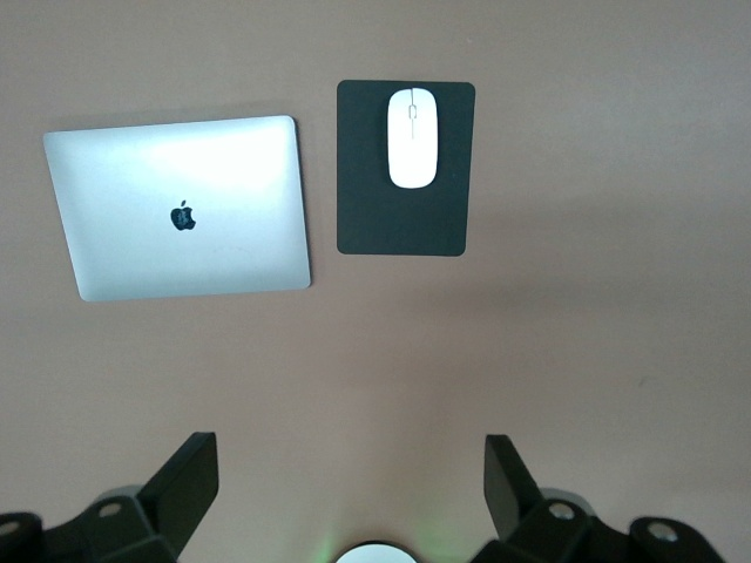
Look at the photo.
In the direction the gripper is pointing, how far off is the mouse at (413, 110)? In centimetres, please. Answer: It's 38.1cm.
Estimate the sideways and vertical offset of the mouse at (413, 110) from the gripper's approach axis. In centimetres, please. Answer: It's 4.9cm right and 23.2cm up.
